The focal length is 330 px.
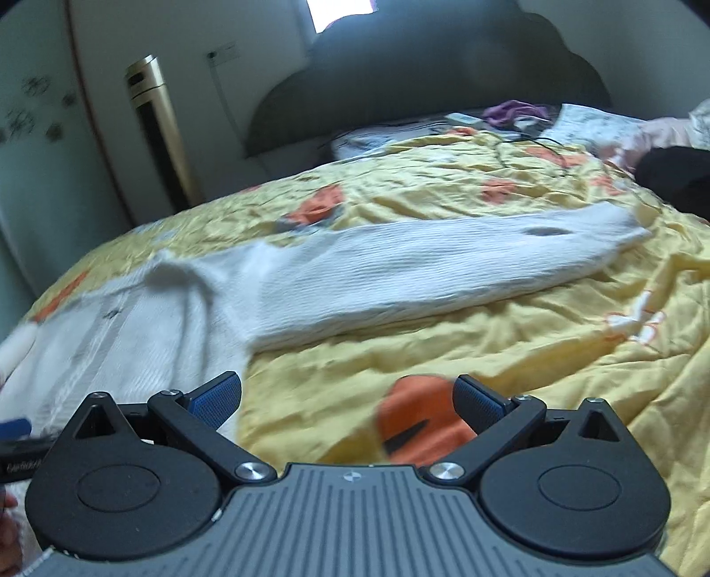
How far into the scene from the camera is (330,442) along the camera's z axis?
0.16 m

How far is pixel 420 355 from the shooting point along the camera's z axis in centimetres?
20.9

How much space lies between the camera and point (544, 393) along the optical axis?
0.492 ft

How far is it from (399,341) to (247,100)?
149.4 cm

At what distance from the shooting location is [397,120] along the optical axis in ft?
4.55

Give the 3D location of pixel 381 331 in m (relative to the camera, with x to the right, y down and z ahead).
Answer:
(0.023, 0.025, 0.237)

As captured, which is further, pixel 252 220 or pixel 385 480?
pixel 252 220

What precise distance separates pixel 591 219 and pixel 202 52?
5.389 ft

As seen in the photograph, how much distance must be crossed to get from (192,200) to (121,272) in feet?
2.12

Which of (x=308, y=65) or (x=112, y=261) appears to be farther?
(x=308, y=65)

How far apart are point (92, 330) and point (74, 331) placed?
50 mm

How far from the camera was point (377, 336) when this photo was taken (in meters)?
0.23

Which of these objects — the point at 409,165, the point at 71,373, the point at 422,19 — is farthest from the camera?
the point at 422,19

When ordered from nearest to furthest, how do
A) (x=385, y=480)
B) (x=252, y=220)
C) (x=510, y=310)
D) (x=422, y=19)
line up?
(x=385, y=480), (x=510, y=310), (x=252, y=220), (x=422, y=19)

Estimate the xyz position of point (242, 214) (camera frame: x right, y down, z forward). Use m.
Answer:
(-0.198, -0.152, 0.573)

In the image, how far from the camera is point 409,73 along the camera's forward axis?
1266mm

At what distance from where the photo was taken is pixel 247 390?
0.22m

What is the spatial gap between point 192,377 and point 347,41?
1.53 metres

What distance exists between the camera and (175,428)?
0.222 ft

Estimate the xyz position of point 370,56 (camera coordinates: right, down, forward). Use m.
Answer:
(0.095, -1.092, 1.211)

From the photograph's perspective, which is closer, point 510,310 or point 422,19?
point 510,310

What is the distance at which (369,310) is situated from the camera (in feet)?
0.80

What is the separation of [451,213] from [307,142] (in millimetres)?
1239
